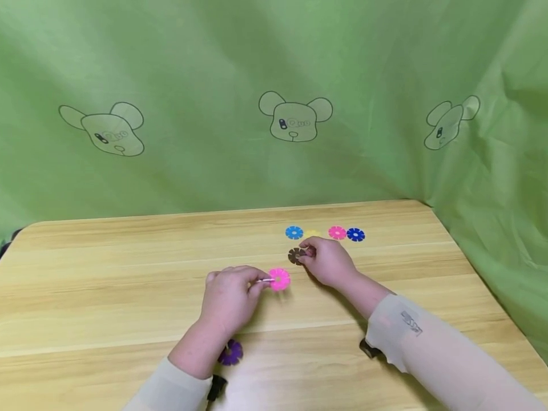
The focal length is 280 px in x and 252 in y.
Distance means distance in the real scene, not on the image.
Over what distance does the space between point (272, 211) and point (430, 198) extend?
409 millimetres

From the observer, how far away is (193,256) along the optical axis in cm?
59.1

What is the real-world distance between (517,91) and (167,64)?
0.54 metres

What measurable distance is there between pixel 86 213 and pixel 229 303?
45.4 cm

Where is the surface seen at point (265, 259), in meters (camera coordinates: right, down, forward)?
(-0.018, 0.127, 0.586)

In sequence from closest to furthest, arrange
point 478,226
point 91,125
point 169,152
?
point 91,125
point 169,152
point 478,226

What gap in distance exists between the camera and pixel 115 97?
0.41 metres

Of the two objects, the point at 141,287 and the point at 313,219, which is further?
the point at 313,219

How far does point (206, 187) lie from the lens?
0.63 meters

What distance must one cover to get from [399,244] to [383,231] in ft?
0.16

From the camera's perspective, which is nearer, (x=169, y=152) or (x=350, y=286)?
(x=350, y=286)

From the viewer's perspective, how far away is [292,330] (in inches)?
19.59

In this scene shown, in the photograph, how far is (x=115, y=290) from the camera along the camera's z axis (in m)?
0.53

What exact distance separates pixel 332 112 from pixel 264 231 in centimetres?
33.0

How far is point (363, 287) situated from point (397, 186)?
0.35 meters

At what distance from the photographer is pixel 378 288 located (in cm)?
45.8

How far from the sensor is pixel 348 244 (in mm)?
633

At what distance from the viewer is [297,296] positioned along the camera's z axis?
543 millimetres

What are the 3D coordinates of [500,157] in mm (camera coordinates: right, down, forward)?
(403, -96, 499)

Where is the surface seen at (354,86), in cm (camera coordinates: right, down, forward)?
(12.9, -21.1, 44.3)

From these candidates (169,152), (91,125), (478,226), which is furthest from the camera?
(478,226)

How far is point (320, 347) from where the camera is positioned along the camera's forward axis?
0.48m
